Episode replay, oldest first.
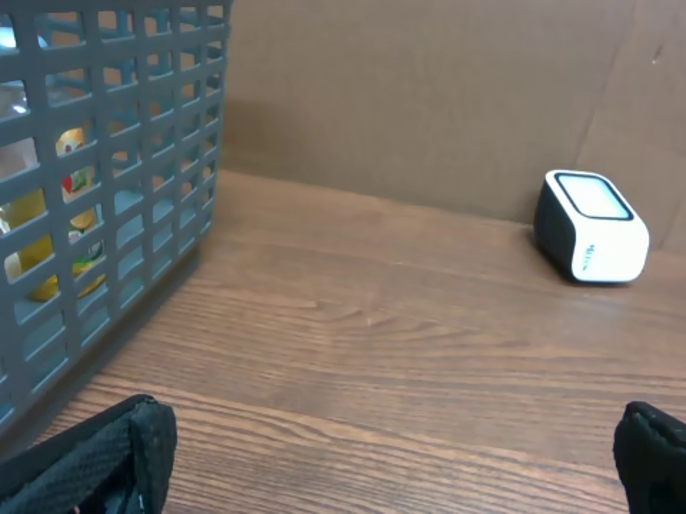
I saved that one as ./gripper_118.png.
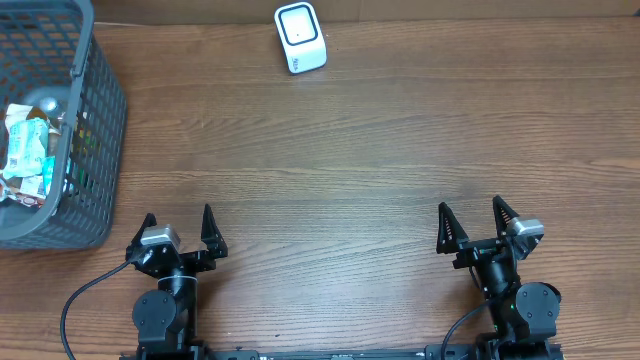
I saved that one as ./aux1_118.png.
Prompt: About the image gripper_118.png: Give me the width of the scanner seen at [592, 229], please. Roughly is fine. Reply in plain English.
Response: About 13 centimetres, judging by the image.

